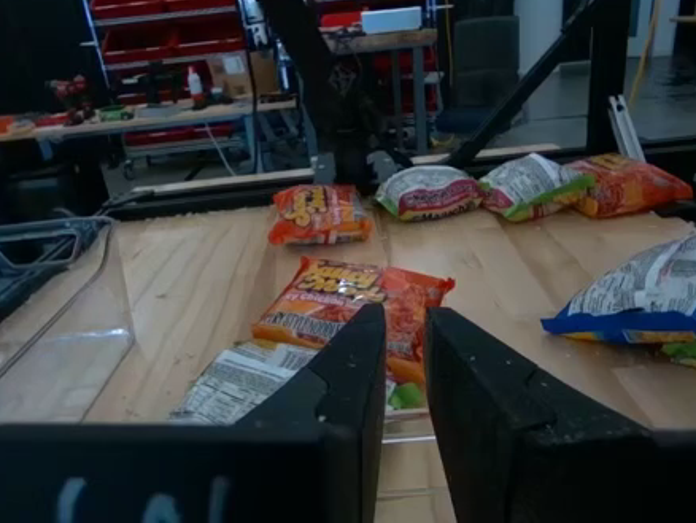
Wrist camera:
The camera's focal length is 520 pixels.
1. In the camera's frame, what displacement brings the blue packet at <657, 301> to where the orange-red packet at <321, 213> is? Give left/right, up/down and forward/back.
248 millimeters to the left, 73 millimeters up, 263 millimeters forward
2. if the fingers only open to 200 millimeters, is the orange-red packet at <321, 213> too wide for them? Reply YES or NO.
NO
